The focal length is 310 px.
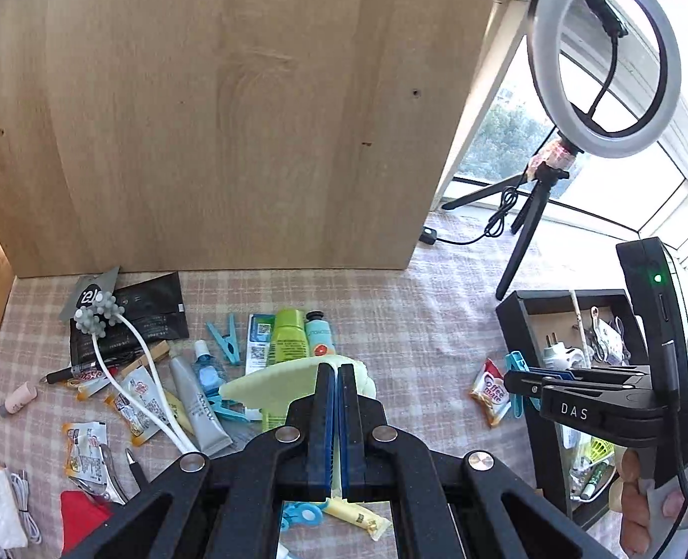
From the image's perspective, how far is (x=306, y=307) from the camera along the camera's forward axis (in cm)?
28.7

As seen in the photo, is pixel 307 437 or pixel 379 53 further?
pixel 379 53

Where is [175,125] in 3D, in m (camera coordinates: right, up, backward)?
(-0.124, 0.115, -0.183)

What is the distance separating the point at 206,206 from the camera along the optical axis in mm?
242

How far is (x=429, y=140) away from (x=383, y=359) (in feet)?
0.652

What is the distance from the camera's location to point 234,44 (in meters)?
0.151

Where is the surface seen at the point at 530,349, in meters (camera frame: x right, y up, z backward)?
(0.212, -0.078, -0.298)

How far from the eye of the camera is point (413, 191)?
0.273 meters

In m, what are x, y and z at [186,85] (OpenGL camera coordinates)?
(-0.109, 0.137, -0.163)

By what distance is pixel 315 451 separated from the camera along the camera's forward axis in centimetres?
7.0

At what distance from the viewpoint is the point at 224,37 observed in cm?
14.5

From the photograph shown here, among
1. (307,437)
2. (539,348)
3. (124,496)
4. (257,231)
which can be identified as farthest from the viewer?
(539,348)

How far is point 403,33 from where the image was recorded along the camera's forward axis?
16.4cm

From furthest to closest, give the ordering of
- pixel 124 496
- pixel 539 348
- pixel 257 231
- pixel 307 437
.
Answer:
pixel 539 348, pixel 257 231, pixel 124 496, pixel 307 437

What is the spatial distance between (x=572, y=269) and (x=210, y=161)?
1.831ft

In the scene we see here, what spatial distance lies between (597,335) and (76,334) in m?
0.671

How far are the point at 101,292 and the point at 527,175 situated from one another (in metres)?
0.462

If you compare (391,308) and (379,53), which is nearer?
(379,53)

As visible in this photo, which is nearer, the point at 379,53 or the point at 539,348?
the point at 379,53

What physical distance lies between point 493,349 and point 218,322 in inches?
11.20

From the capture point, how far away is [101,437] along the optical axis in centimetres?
17.0

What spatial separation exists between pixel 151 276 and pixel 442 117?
312 millimetres

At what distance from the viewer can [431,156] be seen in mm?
247
